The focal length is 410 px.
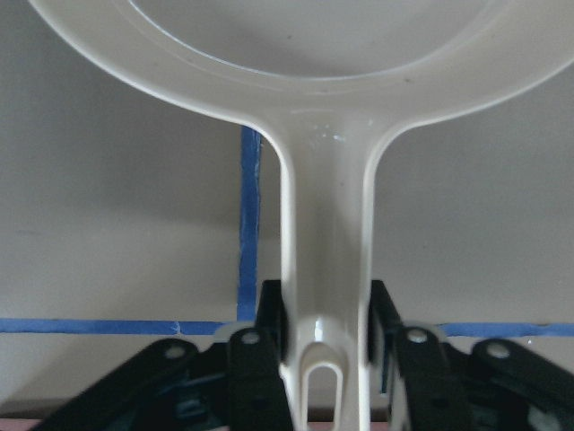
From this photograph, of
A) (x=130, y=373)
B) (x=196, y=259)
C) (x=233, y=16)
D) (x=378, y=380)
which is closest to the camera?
(x=130, y=373)

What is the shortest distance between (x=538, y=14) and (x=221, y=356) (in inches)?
6.27

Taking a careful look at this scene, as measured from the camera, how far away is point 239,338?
10.7cm

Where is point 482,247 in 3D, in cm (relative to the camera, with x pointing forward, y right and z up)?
(24.0, 11.1, -1.9)

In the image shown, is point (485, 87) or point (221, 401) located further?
point (485, 87)

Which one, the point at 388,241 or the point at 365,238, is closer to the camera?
the point at 365,238

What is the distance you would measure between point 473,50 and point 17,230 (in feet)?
0.734

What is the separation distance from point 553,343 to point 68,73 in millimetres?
307

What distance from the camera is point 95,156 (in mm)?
200

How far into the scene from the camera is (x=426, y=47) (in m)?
0.174

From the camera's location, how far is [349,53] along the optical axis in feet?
0.584

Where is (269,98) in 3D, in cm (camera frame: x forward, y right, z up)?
(14.6, -0.8, 4.1)

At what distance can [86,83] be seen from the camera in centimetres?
19.0

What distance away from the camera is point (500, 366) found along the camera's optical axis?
0.098 m

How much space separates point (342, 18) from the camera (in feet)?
0.579

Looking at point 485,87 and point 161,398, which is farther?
point 485,87

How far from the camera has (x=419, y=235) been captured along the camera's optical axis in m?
0.233

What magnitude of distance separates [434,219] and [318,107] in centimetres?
12.1

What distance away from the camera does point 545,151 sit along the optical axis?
0.226m

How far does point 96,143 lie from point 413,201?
165mm

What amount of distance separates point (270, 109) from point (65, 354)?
0.185 meters

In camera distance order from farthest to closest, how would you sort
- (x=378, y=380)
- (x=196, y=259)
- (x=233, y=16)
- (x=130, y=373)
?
(x=196, y=259) → (x=233, y=16) → (x=378, y=380) → (x=130, y=373)

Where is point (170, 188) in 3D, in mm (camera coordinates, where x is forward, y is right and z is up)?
(208, -60, 13)
